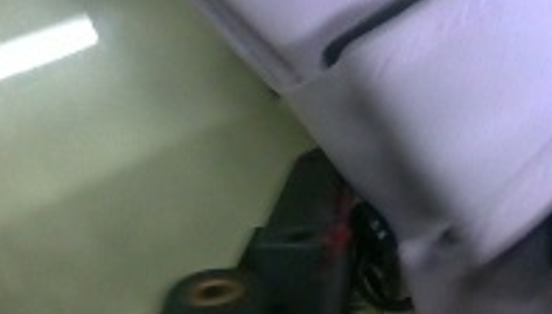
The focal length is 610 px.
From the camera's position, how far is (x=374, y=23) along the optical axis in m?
0.067

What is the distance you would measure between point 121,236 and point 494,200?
0.296ft

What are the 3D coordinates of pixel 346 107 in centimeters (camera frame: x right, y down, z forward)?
(0.8, -0.5, 6.6)

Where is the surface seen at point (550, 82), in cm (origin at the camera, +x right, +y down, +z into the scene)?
(2.9, -0.8, 6.0)

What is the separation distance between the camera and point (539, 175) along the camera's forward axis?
5.9 centimetres

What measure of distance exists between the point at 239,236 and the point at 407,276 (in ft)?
0.189

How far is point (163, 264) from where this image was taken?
0.426 ft

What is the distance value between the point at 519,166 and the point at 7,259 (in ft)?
0.342

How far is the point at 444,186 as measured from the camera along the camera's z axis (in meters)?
0.059

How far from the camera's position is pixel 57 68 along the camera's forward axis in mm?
134

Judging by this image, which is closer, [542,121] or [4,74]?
[542,121]

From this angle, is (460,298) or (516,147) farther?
(460,298)

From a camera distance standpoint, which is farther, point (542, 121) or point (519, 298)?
point (519, 298)

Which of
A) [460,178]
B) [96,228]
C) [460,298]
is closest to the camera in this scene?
[460,178]

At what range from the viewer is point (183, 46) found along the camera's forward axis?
13.6 centimetres

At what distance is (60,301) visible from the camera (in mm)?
128

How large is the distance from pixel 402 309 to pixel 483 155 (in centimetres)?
3.3

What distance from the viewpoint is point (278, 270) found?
0.065m

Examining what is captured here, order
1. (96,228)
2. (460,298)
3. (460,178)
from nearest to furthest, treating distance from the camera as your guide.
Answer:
(460,178) → (460,298) → (96,228)

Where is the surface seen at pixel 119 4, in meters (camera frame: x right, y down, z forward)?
(-0.031, -0.032, 0.136)

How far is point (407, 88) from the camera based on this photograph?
0.191 feet

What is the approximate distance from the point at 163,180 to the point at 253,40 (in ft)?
0.219

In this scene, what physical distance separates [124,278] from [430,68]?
3.55 inches
